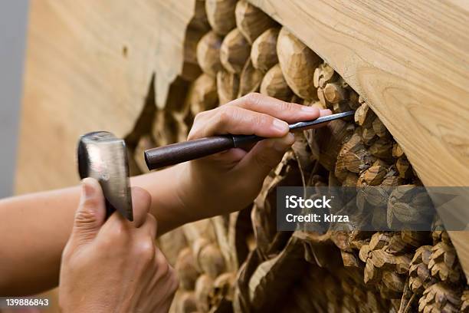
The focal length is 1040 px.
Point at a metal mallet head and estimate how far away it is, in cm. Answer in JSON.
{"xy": [107, 169], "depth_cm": 90.5}
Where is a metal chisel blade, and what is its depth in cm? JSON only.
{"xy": [319, 120], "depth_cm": 93.1}
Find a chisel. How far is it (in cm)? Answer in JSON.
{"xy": [215, 144], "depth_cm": 93.1}
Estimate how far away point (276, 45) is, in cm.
102.4
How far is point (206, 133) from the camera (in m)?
0.956
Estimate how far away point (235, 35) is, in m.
1.095
